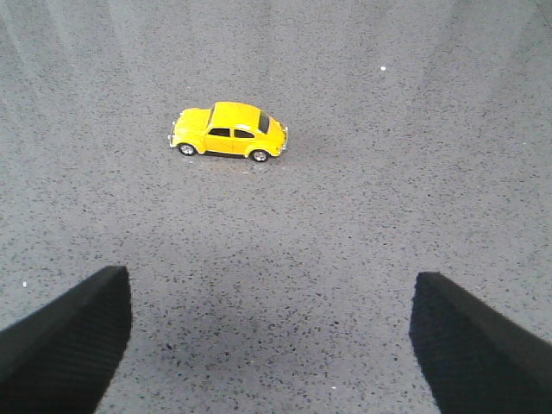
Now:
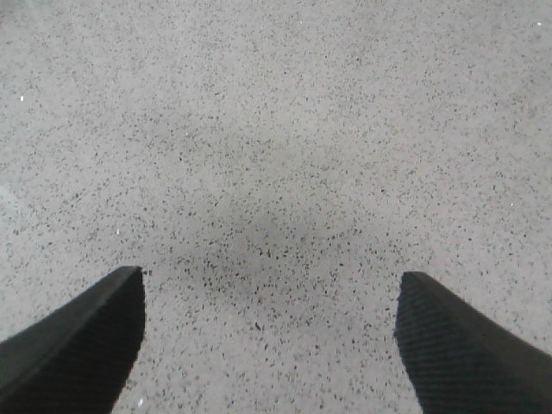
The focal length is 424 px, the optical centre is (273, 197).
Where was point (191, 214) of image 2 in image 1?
[97, 257]
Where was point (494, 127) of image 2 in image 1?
[358, 148]
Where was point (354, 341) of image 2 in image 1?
[259, 340]
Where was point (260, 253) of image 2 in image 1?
[166, 279]
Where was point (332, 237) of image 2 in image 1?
[232, 255]
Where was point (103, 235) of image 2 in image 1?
[9, 290]
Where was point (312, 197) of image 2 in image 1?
[211, 225]
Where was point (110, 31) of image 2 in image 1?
[13, 113]
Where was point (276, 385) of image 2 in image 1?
[189, 396]
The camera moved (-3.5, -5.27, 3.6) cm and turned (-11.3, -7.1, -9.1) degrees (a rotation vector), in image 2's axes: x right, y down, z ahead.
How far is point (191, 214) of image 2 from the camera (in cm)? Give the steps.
Same point in image 1: (97, 257)
Lens distortion: small
Without the rotation = (97, 257) rotated by (11.3, 7.1, 9.1) degrees = (156, 149)
Shift in y = 149 - 214 = -65 px
Pixels from centre = 149 - 197 = -48 px
Depth = (focal length * move down - pixels from centre * move ahead) / shift = (424 * (-5.27) - (-48) * 3.6) / (-65) = (-2234.48 - (-172.8)) / (-65) = -2061.68 / (-65) = 31.7 cm
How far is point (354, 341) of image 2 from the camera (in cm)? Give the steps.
Same point in image 1: (259, 340)
Lens distortion: small
Without the rotation = (259, 340) rotated by (11.3, 7.1, 9.1) degrees = (296, 252)
Shift in y = 252 - 341 = -89 px
Pixels from centre = 252 - 197 = 55 px
Depth = (focal length * move down - pixels from centre * move ahead) / shift = (424 * (-5.27) - 55 * 3.6) / (-89) = (-2234.48 - 198) / (-89) = -2432.48 / (-89) = 27.3 cm
